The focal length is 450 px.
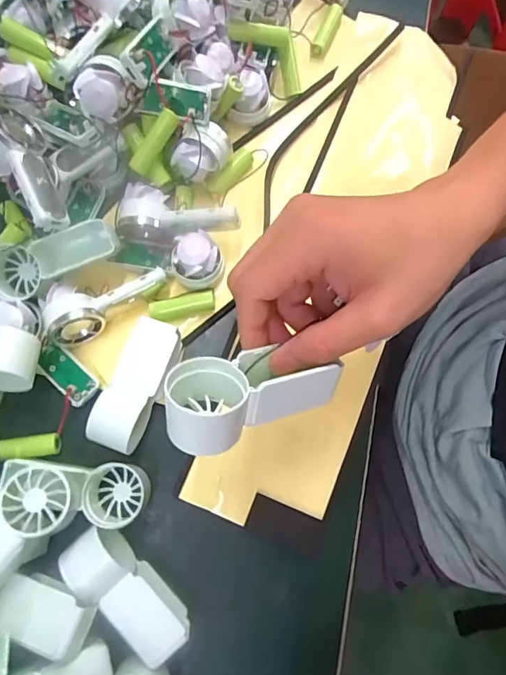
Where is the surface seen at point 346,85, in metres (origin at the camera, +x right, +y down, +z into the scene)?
(0.081, -0.217, 0.391)

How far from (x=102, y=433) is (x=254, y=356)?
13.9 cm

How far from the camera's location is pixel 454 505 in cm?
42.1

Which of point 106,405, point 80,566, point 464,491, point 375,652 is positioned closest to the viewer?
point 80,566

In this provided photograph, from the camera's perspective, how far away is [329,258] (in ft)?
0.69

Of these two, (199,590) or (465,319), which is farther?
(465,319)

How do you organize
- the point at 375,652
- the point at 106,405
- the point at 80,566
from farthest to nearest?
1. the point at 375,652
2. the point at 106,405
3. the point at 80,566

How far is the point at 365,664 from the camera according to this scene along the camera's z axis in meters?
0.83

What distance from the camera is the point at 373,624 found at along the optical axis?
88.0 centimetres

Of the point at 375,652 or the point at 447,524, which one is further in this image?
the point at 375,652

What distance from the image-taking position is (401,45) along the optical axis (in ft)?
1.31

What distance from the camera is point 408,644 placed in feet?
2.81

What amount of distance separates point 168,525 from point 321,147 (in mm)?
336

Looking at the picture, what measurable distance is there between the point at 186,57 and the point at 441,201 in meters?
0.23

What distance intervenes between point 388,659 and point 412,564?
0.53 metres

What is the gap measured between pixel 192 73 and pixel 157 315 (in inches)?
6.99

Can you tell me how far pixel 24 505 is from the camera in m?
0.27

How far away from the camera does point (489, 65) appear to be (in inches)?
31.17

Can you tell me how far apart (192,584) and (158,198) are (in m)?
0.28

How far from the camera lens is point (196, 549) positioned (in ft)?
1.07

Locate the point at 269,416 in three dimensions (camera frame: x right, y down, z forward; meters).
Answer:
(0.009, 0.042, 0.241)

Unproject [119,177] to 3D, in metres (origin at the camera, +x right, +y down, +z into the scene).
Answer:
(-0.106, -0.127, 0.360)

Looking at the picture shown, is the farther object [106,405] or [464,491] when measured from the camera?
[464,491]
